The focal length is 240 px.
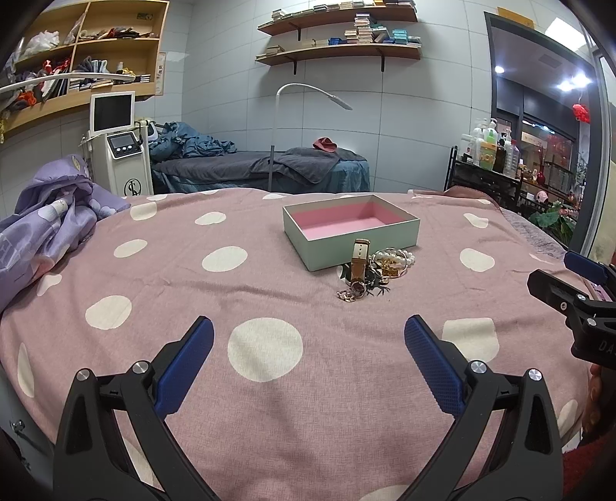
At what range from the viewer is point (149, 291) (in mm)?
253

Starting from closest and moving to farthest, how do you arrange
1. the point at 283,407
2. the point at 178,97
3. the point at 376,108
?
the point at 283,407 < the point at 376,108 < the point at 178,97

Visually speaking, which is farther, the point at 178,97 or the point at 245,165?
the point at 178,97

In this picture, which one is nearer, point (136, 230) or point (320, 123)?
point (136, 230)

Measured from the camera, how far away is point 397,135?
1335 mm

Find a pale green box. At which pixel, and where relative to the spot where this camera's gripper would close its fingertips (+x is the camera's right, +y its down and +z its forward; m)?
(349, 235), offset (0.058, -0.053, 0.194)

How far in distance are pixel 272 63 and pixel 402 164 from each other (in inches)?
51.64

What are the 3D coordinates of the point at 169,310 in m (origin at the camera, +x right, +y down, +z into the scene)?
(-0.156, 0.070, 0.230)

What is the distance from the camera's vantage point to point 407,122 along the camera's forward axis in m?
1.26

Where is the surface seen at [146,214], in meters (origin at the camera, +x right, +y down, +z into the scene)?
(-0.400, -0.085, 0.484)

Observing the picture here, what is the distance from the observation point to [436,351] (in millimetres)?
76

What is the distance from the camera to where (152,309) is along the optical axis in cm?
22.6

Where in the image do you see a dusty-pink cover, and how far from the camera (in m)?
(308,301), 0.267 m

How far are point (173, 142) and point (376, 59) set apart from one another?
1.65m

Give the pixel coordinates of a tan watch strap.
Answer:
[359, 262]

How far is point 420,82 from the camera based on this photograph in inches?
43.19

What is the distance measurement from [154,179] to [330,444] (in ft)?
6.71

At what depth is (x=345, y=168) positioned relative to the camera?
106.3 cm

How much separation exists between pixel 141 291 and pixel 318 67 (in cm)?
181.5

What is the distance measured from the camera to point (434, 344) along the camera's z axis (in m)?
0.08
